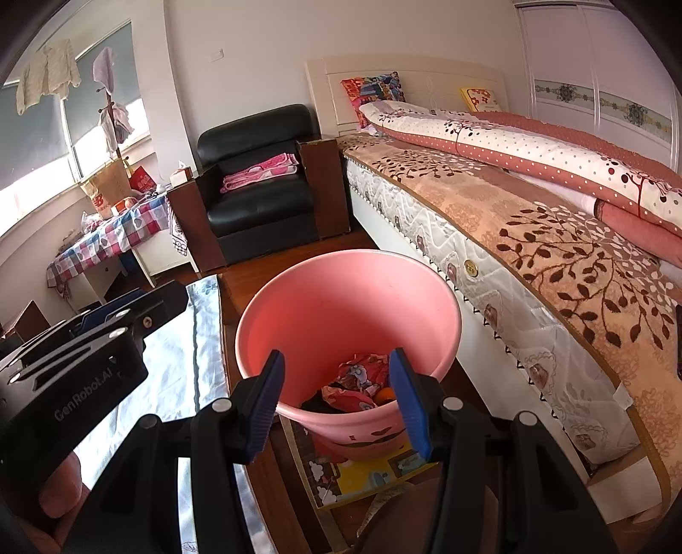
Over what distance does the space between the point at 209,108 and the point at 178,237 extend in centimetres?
105.1

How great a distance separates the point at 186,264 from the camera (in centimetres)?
154.0

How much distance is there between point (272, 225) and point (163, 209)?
63.2 cm

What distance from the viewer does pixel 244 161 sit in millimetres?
1468

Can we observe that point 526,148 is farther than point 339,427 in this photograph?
Yes

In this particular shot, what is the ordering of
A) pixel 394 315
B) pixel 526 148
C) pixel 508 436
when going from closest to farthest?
1. pixel 508 436
2. pixel 394 315
3. pixel 526 148

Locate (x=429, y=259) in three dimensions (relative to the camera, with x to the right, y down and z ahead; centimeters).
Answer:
(24.9, -8.3, 68.9)

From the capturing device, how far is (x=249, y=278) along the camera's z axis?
1.28 metres

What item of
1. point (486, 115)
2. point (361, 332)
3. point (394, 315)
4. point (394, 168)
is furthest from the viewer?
point (486, 115)

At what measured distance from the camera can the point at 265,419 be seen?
0.08 metres

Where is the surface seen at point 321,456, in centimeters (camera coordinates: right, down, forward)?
(-2.9, 26.1, 35.0)

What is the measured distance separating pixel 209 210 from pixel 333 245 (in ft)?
2.27

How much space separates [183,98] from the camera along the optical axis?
1.26 m

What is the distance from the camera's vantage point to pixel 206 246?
50.93 inches

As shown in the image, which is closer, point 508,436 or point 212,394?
point 508,436

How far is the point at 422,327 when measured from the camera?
320 millimetres

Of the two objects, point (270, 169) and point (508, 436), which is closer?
point (508, 436)

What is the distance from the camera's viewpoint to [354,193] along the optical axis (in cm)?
125.5

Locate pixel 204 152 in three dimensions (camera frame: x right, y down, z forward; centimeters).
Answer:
(-90.1, -91.9, 141.3)

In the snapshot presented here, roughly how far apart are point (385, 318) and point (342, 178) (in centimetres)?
106.7

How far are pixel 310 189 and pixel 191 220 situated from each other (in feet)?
2.13

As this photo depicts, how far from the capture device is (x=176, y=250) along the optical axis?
1.23 meters

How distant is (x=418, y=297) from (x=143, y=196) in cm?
179.1
